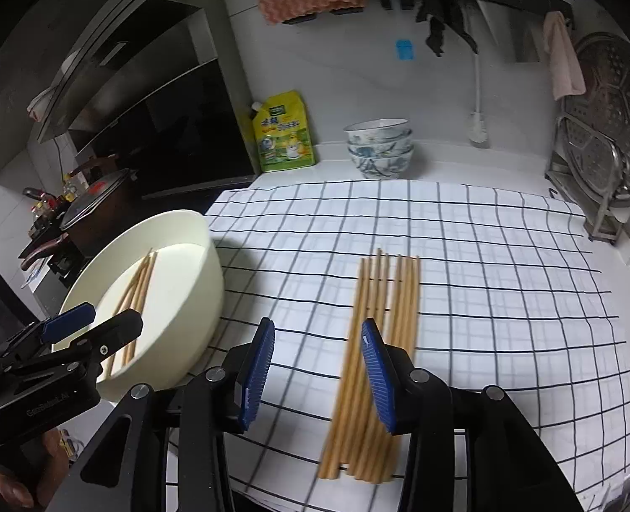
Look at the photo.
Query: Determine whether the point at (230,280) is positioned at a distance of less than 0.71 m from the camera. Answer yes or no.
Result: Yes.
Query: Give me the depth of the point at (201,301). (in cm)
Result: About 22.8 cm.
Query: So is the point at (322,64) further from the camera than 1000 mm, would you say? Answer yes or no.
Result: No.
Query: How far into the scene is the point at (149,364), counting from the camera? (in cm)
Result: About 17.3 cm.
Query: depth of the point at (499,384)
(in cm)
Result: About 16.2 cm.
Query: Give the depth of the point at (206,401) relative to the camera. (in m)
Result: About 0.063 m.
